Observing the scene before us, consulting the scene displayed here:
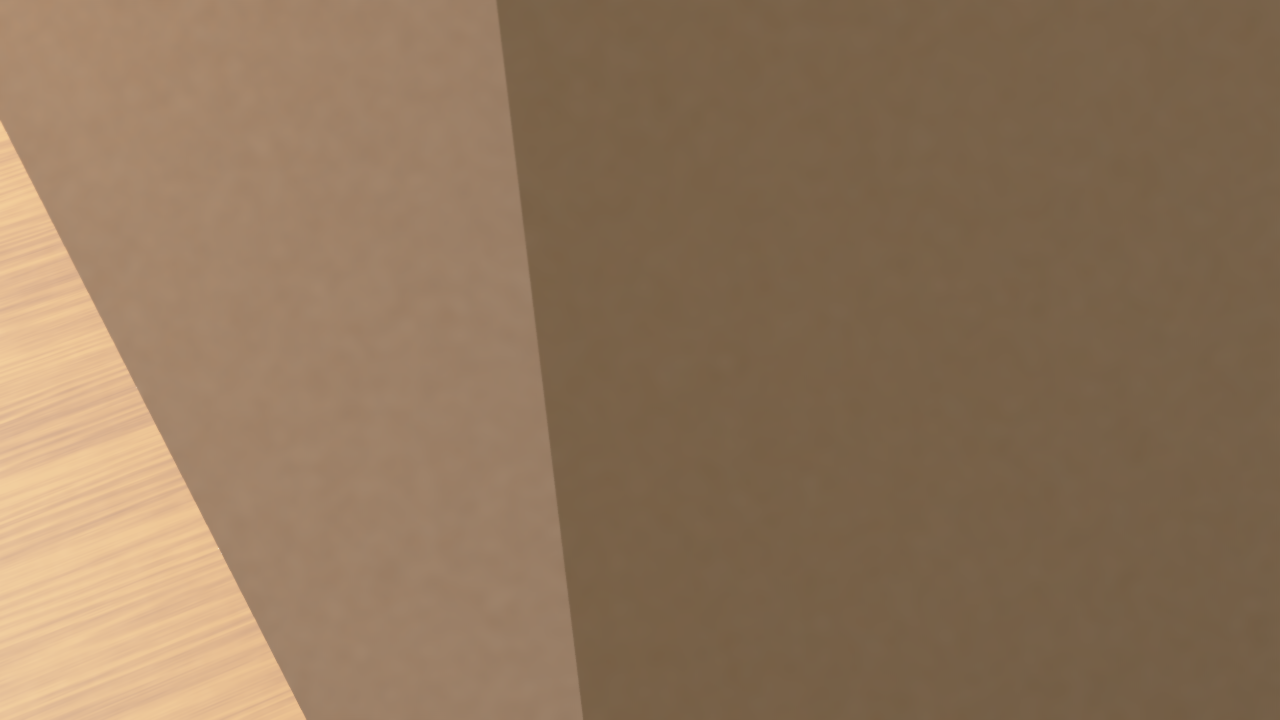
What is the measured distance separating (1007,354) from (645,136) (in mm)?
41

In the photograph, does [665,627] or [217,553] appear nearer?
[665,627]

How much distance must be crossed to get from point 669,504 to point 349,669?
11.6cm

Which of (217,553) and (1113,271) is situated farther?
(217,553)

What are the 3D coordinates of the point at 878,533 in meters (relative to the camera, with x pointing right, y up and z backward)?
(0.019, -0.014, -0.210)

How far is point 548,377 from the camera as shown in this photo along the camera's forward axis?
0.189 metres

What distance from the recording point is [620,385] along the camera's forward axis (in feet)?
0.631

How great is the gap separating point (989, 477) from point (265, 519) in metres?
0.146

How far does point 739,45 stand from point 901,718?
68 millimetres

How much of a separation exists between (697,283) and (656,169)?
11 mm

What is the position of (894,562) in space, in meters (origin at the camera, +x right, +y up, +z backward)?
(0.021, -0.017, -0.213)

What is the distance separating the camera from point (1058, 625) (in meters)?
0.224

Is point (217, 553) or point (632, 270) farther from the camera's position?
point (217, 553)

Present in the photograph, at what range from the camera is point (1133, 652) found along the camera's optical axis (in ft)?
0.755

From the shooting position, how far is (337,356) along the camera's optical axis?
0.259m

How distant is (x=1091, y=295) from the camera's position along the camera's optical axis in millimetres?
207

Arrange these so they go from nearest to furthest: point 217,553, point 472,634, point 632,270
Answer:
point 632,270
point 472,634
point 217,553

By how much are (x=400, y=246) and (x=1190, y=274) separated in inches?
2.59

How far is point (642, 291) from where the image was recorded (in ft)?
0.620

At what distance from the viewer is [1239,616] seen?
0.233 m

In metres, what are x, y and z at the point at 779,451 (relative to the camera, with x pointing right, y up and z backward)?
(0.011, -0.007, -0.202)

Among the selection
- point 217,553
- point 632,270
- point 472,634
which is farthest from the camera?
point 217,553

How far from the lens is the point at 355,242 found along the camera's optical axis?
0.773 ft
